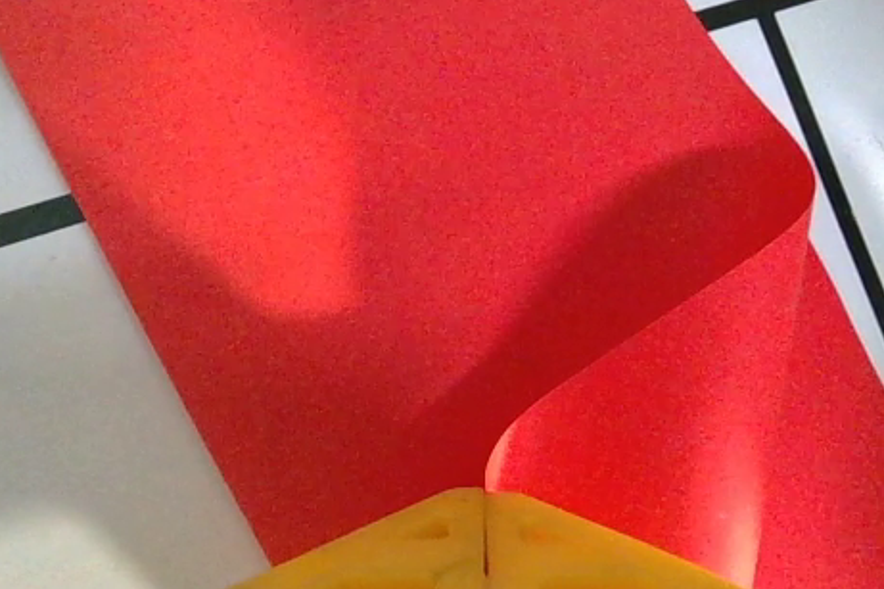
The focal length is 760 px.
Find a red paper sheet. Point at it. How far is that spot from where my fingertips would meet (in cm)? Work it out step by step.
Where the fingertips would meet: pixel (477, 532), depth ≈ 9.4 cm
Red paper sheet: pixel (428, 183), depth ≈ 10.9 cm
Ahead = object depth − fingertip depth = 10.9 − 9.4 = 1.5 cm
Right of the fingertips ≈ -0.7 cm
Down from the fingertips ≈ -4.5 cm
Straight-line distance = √(ahead² + right² + down²) = √(1.5² + (-0.7)² + (-4.5)²) = 4.8 cm
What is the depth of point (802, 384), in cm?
12.2
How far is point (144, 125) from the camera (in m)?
0.10
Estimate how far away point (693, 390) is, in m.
0.11
